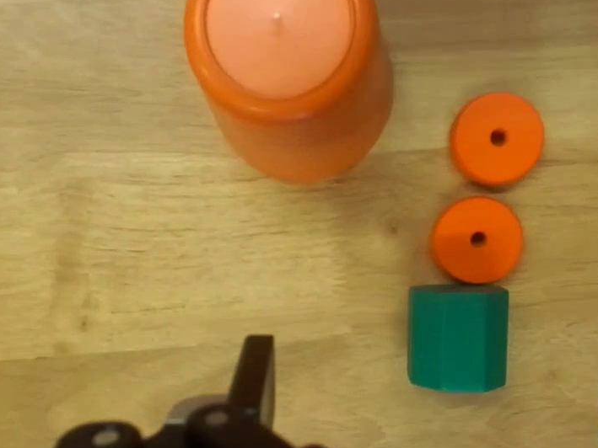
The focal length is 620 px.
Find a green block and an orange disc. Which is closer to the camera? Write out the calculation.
Green block: pixel (457, 322), depth ~ 22.9 cm
Orange disc: pixel (476, 244), depth ~ 25.7 cm
Compare the depths: 22.9 < 25.7
Closer: green block
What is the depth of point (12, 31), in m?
0.264
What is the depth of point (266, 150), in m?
0.217
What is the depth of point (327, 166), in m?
0.241
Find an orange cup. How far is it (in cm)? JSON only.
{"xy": [284, 49], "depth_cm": 17.2}
